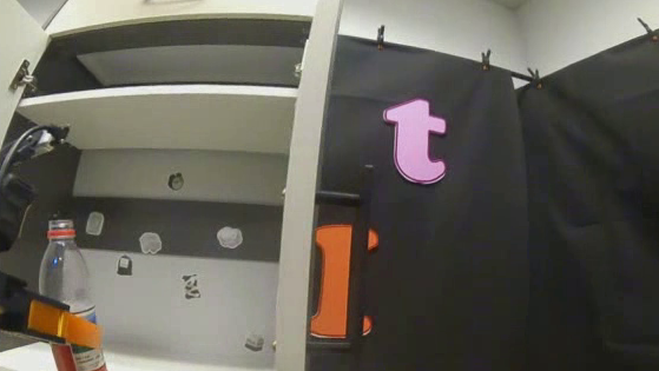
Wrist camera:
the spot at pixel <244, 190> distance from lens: 74 cm
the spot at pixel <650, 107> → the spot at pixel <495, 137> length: 49 cm
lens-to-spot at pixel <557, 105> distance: 101 cm
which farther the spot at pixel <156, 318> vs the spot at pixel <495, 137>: the spot at pixel <495, 137>
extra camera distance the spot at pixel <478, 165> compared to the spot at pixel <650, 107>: 36 cm
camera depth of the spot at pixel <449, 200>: 98 cm
